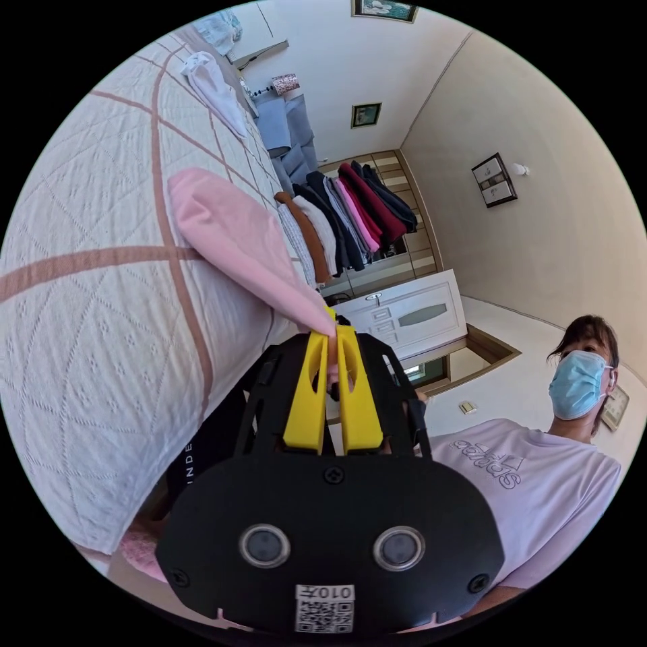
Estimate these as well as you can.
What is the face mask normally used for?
It covers the nose and mouth to help block germs or dust.

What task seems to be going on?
A gripper is being used to handle a pink piece of fabric on a bed, perhaps to fold or move it.

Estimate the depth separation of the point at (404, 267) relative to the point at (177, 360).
Around 3.30 m, I think.

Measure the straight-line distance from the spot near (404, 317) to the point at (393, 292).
I get 0.33 m.

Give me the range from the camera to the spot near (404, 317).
Its depth is about 2.13 m.

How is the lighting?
The room is lit evenly enough to see things clearly, with no heavy shadows over the bed.

